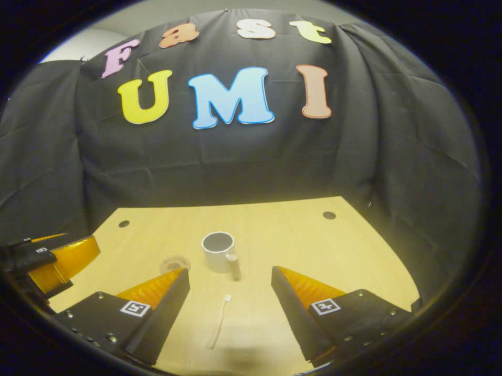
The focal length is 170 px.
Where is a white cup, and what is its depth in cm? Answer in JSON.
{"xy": [218, 241], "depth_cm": 41.3}
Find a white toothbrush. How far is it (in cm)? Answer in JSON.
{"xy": [227, 298], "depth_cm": 32.9}
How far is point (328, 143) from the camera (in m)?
0.668
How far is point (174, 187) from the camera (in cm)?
87.5
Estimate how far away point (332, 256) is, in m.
0.398
